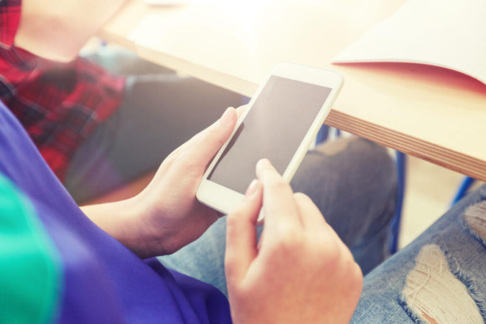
<question>Okay, the surface at column 226, row 162 versus the surface at column 103, row 144: which one's closer to the camera?</question>
<answer>The surface at column 226, row 162</answer>
<question>depth of the white smartphone @ column 270, row 133
No need to be exact.</question>
<answer>31 cm</answer>
<question>Depth reading at the surface at column 175, row 215? No need to be exact.</question>
<answer>33 cm</answer>
<question>Estimate the true distance between the white smartphone @ column 270, row 133 and the surface at column 103, row 144. No need to be exact.</question>
<answer>22 cm</answer>
<question>How far away does the surface at column 324, row 96 sit from the point where this was shot? No need to be exact.</question>
<answer>30 cm</answer>
<question>Using depth, how far is the surface at column 226, row 162 from the surface at column 175, row 215? No need to be exact.</question>
<answer>5 cm</answer>
